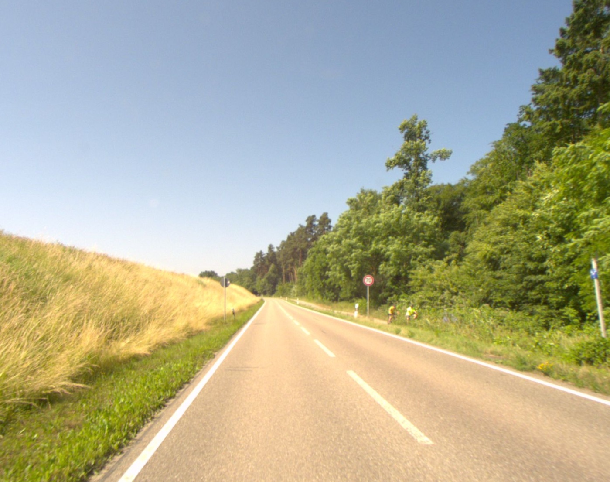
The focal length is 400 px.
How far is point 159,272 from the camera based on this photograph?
3030cm

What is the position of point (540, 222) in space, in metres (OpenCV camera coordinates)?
(12.67, -0.84, 22.94)

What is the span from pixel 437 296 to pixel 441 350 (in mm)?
21350

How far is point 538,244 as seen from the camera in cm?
2254

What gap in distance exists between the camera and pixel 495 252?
27364mm

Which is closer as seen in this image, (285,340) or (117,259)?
(285,340)

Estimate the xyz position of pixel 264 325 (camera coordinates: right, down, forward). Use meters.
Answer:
(-2.46, 4.98, 22.72)

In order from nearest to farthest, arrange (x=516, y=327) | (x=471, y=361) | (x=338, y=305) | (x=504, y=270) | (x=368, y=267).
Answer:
(x=471, y=361), (x=516, y=327), (x=504, y=270), (x=368, y=267), (x=338, y=305)

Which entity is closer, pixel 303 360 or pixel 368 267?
pixel 303 360

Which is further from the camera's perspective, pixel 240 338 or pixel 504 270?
pixel 504 270

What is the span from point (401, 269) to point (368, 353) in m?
27.6

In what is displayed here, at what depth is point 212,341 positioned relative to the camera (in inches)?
506

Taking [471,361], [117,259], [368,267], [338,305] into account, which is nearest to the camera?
[471,361]

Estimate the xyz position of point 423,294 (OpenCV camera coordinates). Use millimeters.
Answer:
(9585, 4541, 33096)

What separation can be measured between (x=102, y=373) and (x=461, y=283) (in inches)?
1106

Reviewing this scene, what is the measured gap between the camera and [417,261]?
36097mm

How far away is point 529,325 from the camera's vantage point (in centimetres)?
2127

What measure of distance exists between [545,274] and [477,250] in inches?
418

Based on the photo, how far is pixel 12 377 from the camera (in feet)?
17.2

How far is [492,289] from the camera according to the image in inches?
1055

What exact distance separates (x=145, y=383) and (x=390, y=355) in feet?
20.5

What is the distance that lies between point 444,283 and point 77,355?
28.1m

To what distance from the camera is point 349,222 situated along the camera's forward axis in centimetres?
4113
